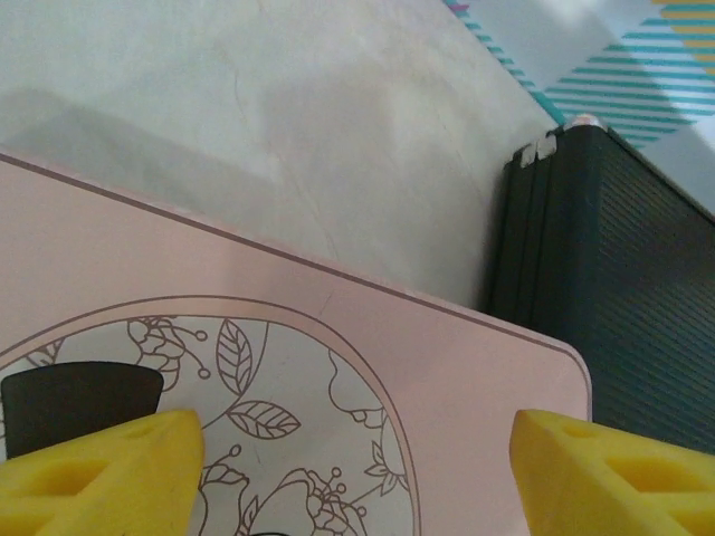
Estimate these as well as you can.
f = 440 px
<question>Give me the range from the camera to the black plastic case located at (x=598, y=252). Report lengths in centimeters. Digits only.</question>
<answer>20.6</answer>
